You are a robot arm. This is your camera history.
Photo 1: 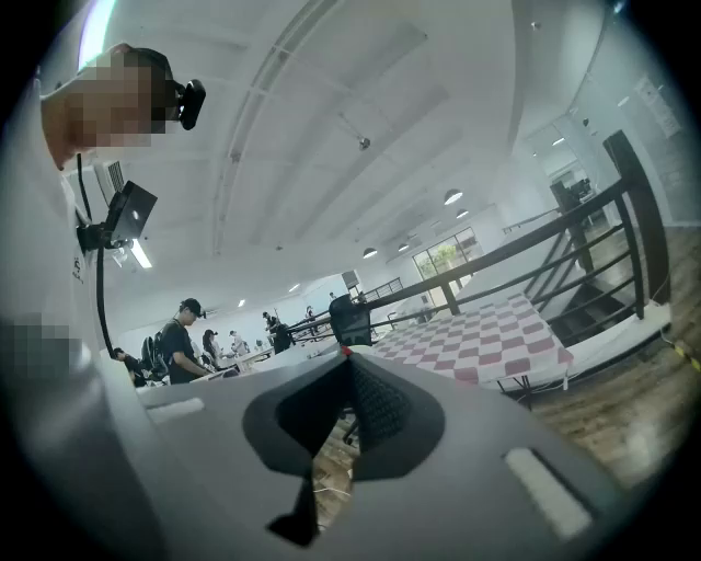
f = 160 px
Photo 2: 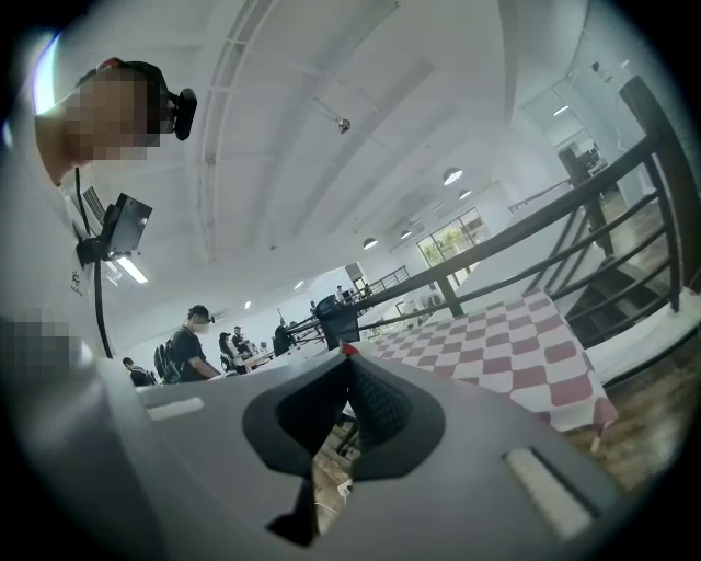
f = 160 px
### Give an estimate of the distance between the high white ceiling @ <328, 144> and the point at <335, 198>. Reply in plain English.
The real-world distance between the high white ceiling @ <328, 144> and the point at <335, 198> is approximately 1.74 meters.

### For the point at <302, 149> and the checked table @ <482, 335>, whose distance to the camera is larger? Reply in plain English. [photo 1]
Out of the point at <302, 149> and the checked table @ <482, 335>, the one further from the camera is the point at <302, 149>.

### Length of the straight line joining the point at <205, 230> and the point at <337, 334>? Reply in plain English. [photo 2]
The point at <205, 230> and the point at <337, 334> sit about 3.48 meters from each other.

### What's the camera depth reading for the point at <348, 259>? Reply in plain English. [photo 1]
The distance from the camera to the point at <348, 259> comes out to 6.23 meters.

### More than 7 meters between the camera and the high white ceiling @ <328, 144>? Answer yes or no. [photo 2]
no

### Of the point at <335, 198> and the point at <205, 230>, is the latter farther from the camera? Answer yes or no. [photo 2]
no

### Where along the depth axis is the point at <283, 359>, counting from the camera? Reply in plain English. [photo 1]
The camera sees the point at <283, 359> at a depth of 1.76 meters.

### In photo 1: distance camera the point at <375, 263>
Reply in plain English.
Looking through the camera, the point at <375, 263> is about 6.34 meters away.

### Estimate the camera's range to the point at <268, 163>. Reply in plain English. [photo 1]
The image puts the point at <268, 163> at a depth of 2.55 meters.

